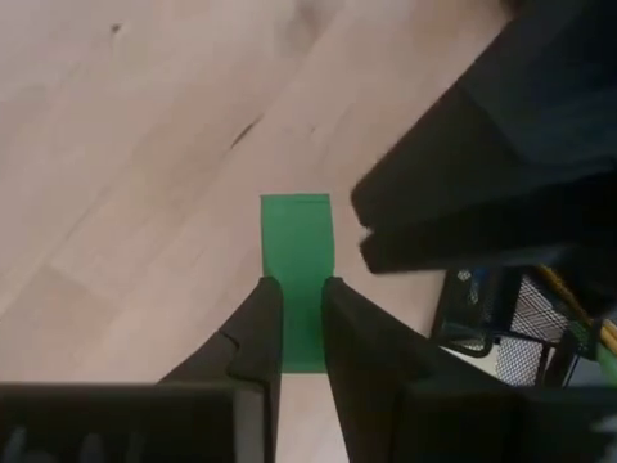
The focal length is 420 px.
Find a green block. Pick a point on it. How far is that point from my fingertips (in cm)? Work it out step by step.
Where the fingertips would meet: at (292, 299), depth ≈ 10.9 cm
Green block: at (297, 220), depth ≈ 11.5 cm
Forward = object depth - fingertip depth = 11.5 - 10.9 = 0.6 cm
Right of the fingertips ≈ 0.2 cm
Down from the fingertips ≈ -2.1 cm
Distance = sqrt(forward^2 + right^2 + down^2) = sqrt(0.6^2 + 0.2^2 + (-2.1)^2) = 2.2 cm
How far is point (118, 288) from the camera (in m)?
0.226
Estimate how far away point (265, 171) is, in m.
0.264
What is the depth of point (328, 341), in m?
0.091
